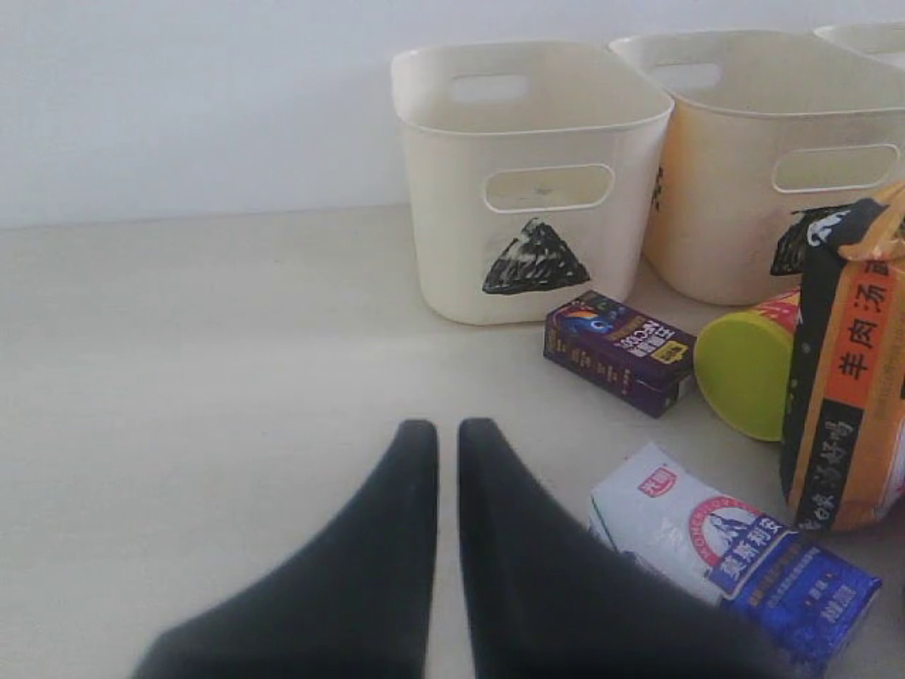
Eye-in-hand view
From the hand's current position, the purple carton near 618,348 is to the right.
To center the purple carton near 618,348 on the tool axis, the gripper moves 0.096 meters right and 0.091 meters down.
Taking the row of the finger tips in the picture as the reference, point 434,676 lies below it.
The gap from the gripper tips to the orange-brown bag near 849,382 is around 0.213 meters.
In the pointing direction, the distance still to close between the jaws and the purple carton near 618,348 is 0.268 meters.
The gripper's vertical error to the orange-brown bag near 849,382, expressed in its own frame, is 0.049 meters down.
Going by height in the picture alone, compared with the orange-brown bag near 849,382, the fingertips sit lower.
